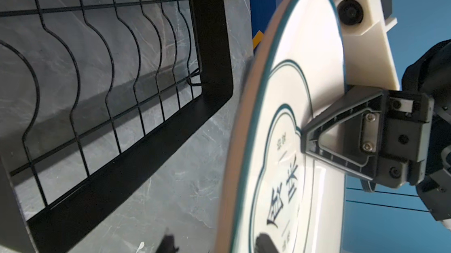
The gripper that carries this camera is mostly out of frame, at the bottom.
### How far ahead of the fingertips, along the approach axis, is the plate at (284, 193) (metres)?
The plate at (284, 193): 0.052 m.

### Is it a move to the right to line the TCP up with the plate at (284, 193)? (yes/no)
Yes.

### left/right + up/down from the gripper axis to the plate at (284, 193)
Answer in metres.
You'd move 0.040 m right and 0.027 m down.

